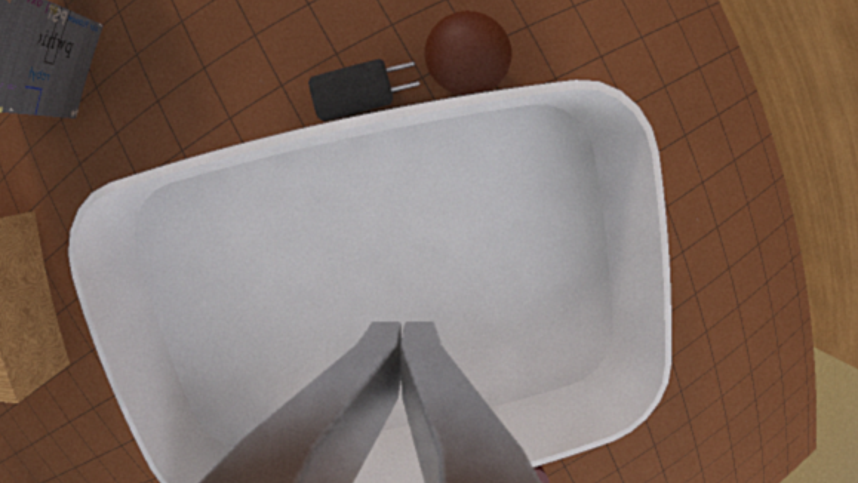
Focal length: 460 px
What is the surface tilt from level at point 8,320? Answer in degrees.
approx. 90°
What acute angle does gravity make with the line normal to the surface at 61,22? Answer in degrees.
approx. 90°
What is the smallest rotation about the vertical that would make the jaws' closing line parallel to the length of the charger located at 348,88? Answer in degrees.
approx. 14°
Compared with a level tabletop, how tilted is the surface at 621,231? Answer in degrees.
approx. 90°
